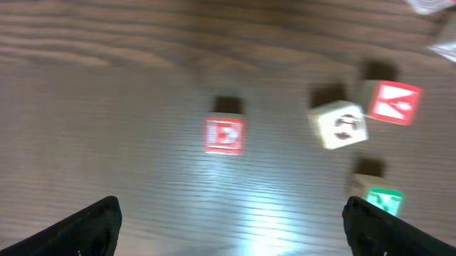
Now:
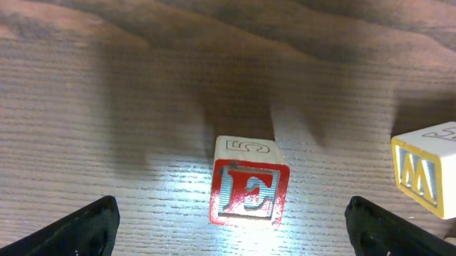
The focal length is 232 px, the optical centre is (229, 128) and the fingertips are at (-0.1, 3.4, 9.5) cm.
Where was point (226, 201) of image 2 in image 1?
[213, 140]
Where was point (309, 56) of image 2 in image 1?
[259, 68]
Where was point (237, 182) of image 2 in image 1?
[218, 130]
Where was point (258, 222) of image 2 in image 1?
[231, 151]
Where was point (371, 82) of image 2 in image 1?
[294, 80]
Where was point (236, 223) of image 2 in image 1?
[219, 151]
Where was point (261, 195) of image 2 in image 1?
[232, 137]
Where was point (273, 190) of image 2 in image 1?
[238, 134]
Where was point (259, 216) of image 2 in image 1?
[231, 148]
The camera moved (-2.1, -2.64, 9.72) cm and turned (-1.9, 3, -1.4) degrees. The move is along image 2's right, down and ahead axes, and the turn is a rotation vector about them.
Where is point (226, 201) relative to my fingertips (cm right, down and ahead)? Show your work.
Match in image 1: (213, 140)
Lens distortion: small
Corrected for the turn = (213, 140) rotated by (1.9, -3, 1.4) degrees = (201, 132)
Parallax in y = 132 − 201 = -69 px
Pixels from centre = 132 − 128 = 4 px
Depth = (focal length × move down − pixels from centre × move ahead) ÷ parallax = (232 × (-2.64) − 4 × 9.72) ÷ (-69) = (-612.48 − 38.88) ÷ (-69) = -651.36 ÷ (-69) = 9.4 cm
Right of the camera = (x − centre x) × depth ÷ focal length = (226 − 229) × 9.4 ÷ 232 = -0.1 cm
Down from the camera = (y − centre y) × depth ÷ focal length = (201 − 128) × 9.4 ÷ 232 = 3.0 cm
From the fingertips = (right, down, depth) − fingertips = (-0.1, 3.0, 9.4) − (-0.1, 3.4, 9.5) = (0.0, -0.4, -0.1) cm
Would the fingertips close on that exact spot? yes
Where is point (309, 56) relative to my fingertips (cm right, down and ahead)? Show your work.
Match in image 1: (259, 68)
Lens distortion: small
Corrected for the turn = (259, 68) rotated by (1.9, -3, 1.4) degrees = (248, 61)
Parallax in x = 248 − 309 = -61 px
Pixels from centre = 248 − 229 = 19 px
Depth = (focal length × move right − pixels from centre × move ahead) ÷ parallax = (232 × (-2.1) − 19 × 9.72) ÷ (-61) = (-487.2 − 184.68) ÷ (-61) = -671.88 ÷ (-61) = 11.0 cm
Right of the camera = (x − centre x) × depth ÷ focal length = (309 − 229) × 11.0 ÷ 232 = 3.8 cm
Down from the camera = (y − centre y) × depth ÷ focal length = (56 − 128) × 11.0 ÷ 232 = -3.4 cm
From the fingertips = (right, down, depth) − fingertips = (3.8, -3.4, 11.0) − (-0.1, 3.4, 9.5) = (3.9, -6.8, 1.5) cm
Would the fingertips close on that exact spot? no
